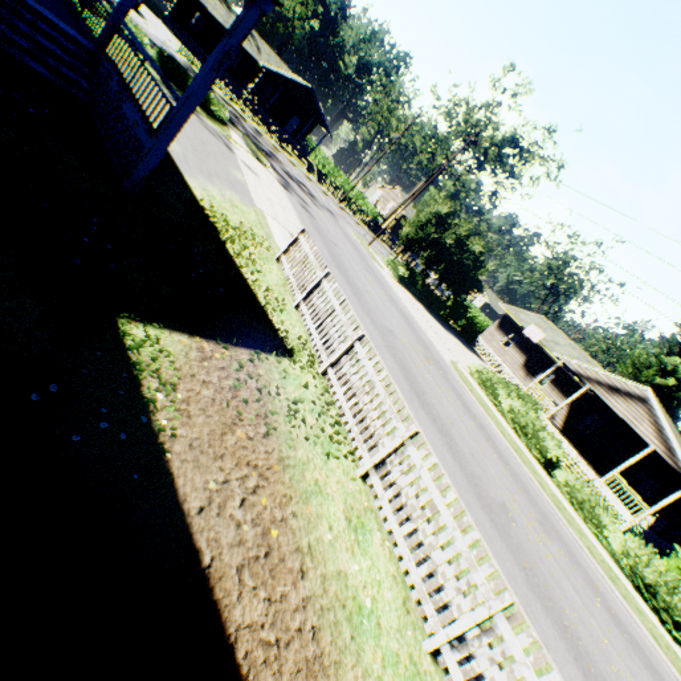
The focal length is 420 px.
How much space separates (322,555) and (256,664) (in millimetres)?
1615

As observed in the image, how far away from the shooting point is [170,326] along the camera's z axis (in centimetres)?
610

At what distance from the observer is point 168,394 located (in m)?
5.02

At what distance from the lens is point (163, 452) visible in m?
4.37

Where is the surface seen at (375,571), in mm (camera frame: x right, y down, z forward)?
(446, 3038, 5657)

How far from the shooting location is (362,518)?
6307 mm

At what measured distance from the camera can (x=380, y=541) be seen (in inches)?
246

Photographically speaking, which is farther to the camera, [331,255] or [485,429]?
[331,255]

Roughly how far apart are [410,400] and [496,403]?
12.9m

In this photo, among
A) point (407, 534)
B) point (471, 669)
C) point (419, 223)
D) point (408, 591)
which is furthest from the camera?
point (419, 223)

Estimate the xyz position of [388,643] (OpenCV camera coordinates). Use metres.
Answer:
(0.54, 3.45, 4.92)

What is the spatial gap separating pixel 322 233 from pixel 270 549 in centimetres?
1984

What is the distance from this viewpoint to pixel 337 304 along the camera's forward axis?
9.59 m

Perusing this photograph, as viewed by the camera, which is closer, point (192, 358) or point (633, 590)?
point (192, 358)

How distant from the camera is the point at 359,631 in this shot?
4709mm

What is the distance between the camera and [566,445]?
27.5 m

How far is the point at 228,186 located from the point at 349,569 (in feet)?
43.6

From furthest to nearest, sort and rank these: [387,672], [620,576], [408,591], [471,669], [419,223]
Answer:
[419,223] → [620,576] → [408,591] → [471,669] → [387,672]

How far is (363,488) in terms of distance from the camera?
6958 mm

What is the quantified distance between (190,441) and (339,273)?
46.6 feet

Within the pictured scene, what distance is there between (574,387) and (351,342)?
3126cm

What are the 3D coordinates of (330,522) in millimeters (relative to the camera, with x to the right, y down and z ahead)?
(-149, 2411, 5675)

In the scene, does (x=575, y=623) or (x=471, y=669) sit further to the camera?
(x=575, y=623)
